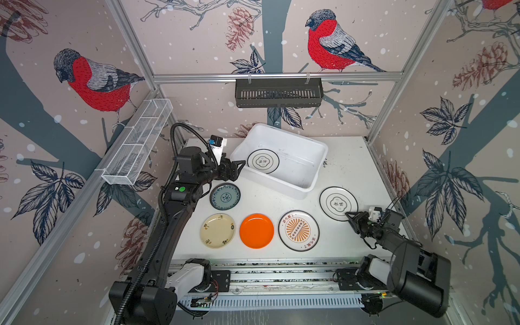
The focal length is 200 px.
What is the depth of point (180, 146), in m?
1.28
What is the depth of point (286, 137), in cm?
105.2
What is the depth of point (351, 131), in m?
1.22
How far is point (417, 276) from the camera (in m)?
0.43
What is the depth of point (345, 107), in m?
1.11
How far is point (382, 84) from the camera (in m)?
1.00
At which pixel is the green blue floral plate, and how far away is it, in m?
(224, 196), 0.985 m
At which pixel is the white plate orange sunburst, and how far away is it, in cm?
(298, 230), 87.0 cm
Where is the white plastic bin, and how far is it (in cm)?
(291, 164), 111.6 cm
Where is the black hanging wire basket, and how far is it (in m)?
(305, 92), 0.956 m
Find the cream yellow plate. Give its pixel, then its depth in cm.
(217, 230), 88.2 cm
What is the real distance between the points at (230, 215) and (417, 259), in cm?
69.4
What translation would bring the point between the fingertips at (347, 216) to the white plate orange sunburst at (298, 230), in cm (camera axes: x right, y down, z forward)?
-22.8, 5.4, -3.4
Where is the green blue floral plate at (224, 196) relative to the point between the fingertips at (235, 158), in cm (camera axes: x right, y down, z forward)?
-9.0, 19.4, 24.6
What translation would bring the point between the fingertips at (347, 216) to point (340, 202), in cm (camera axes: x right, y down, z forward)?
-1.3, -5.1, 5.2
